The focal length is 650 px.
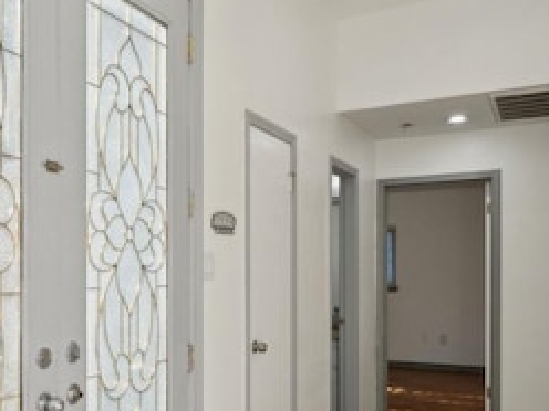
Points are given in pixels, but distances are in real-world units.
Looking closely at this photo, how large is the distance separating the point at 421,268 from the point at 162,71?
703cm

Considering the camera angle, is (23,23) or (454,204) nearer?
(23,23)

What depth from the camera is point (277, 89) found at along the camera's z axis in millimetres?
3855

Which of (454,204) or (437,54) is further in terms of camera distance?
(454,204)

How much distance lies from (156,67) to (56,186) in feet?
2.75

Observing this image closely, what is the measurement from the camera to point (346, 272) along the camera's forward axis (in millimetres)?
5345

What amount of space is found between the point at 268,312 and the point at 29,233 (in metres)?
1.94

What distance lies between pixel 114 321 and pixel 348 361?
10.7ft

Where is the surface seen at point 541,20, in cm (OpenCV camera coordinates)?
(162, -113, 459)

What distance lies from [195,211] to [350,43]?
262 centimetres

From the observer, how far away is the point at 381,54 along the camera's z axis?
4924 mm

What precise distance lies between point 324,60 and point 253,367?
2293 mm

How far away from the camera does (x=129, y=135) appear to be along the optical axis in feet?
8.12

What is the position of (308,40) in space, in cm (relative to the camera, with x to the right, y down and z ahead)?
(18, -103, 441)

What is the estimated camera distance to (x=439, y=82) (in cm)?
477

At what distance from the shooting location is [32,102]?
1.93 meters

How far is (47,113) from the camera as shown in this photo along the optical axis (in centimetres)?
200

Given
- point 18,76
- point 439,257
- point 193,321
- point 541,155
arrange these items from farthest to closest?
point 439,257 → point 541,155 → point 193,321 → point 18,76

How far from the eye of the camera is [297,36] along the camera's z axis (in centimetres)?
421

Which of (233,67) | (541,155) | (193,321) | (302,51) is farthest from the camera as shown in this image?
(541,155)

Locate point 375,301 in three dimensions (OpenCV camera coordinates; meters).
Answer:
(0.82, 0.83, 5.69)

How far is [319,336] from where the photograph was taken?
14.6ft

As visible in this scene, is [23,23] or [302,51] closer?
[23,23]
